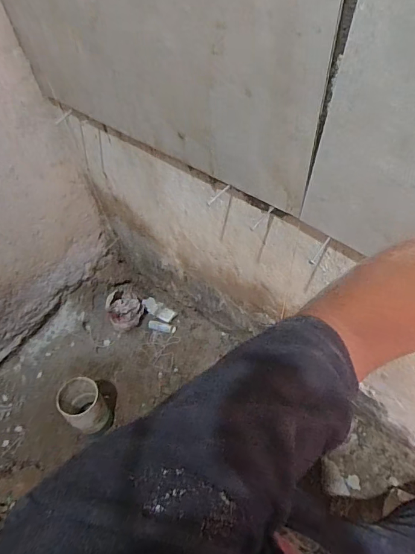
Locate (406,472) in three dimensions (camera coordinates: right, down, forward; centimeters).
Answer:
(46.6, 45.8, 89.9)

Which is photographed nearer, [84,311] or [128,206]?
[128,206]

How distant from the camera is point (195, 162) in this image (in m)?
0.62

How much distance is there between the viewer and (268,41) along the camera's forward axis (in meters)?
0.39

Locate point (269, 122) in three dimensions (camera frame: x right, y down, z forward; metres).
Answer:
(0.076, -0.189, 0.470)

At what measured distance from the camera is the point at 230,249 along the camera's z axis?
0.77 metres

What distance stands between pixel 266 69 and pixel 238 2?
0.07 metres

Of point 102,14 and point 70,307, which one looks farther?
point 70,307

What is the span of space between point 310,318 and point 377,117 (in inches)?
9.16

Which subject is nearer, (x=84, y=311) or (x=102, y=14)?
(x=102, y=14)

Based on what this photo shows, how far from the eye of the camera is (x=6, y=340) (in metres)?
1.12

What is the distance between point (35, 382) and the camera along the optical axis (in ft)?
3.76

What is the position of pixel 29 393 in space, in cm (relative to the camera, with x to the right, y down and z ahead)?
(-52.7, 34.3, 113.6)

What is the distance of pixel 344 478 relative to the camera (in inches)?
35.32

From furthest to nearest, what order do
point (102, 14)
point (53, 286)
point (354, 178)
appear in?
point (53, 286), point (102, 14), point (354, 178)

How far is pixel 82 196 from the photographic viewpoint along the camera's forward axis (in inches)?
41.23

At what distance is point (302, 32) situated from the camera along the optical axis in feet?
1.20

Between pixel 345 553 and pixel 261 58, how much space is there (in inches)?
25.81

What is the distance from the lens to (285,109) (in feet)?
1.45

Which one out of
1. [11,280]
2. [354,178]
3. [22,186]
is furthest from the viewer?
[11,280]

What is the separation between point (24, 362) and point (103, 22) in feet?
3.17

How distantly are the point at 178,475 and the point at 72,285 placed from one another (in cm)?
111.5

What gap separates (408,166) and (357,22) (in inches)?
5.61
